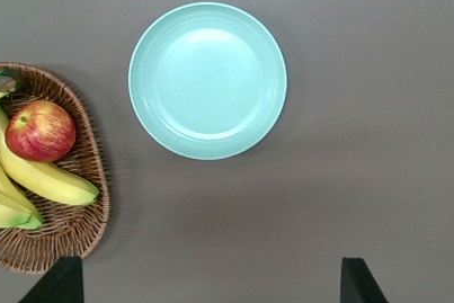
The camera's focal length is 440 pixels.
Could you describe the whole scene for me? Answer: A plain grey surface is seen from above, with an empty pale turquoise plate near the top. At the left edge is a brown woven basket holding a red and yellow apple and some bananas. Two dark gripper fingers show at the bottom of the view.
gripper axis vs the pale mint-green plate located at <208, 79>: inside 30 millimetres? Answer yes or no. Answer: no
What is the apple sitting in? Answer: A brown woven basket
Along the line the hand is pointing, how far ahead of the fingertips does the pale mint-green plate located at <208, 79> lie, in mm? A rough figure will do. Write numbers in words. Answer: four hundred eight millimetres
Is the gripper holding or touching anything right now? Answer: No, the gripper is open and isn't holding or touching anything.
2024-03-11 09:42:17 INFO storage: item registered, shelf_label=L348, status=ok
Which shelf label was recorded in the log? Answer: L348
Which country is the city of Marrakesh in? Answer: Marrakesh is in Morocco.
